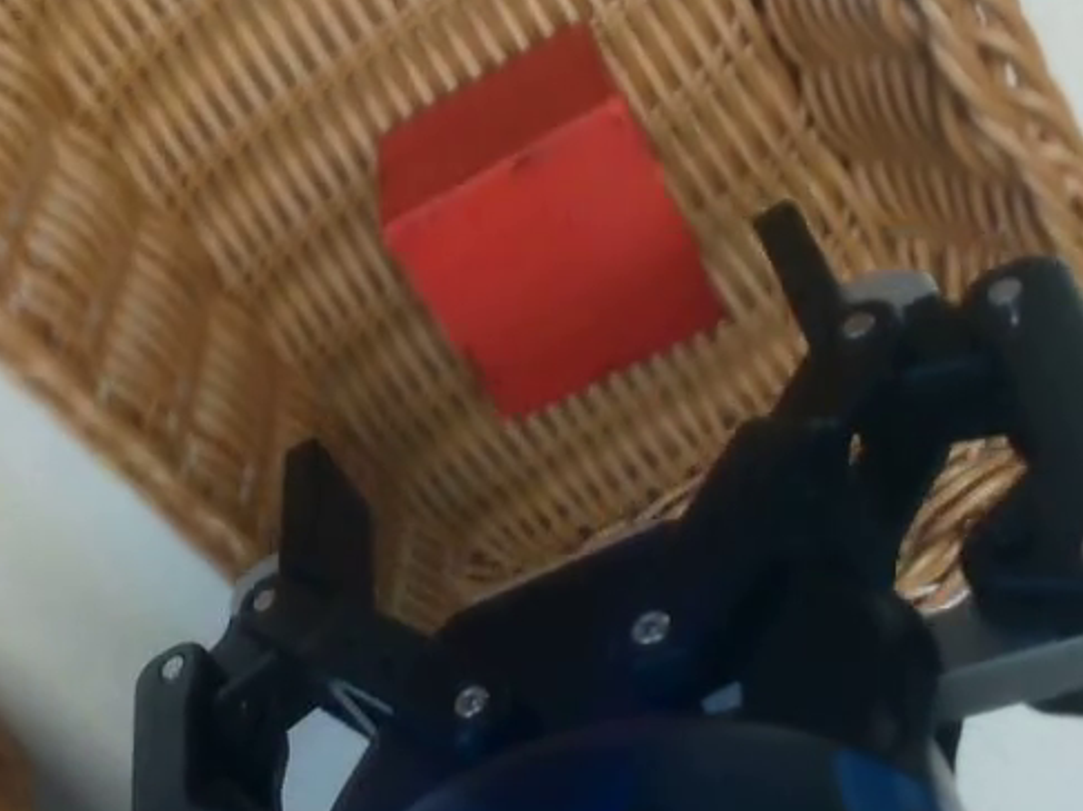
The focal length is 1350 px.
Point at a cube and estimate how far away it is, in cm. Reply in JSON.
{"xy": [544, 219], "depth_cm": 25.2}
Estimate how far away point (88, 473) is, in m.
0.36
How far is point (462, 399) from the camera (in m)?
0.33
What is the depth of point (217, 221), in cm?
30.4
